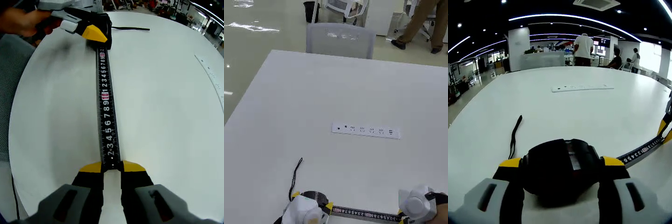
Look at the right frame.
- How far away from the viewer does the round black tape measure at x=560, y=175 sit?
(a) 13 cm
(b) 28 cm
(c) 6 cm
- c
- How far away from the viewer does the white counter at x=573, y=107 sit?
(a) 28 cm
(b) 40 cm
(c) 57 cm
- a
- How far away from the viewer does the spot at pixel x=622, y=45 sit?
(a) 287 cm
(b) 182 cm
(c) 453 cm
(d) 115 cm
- c
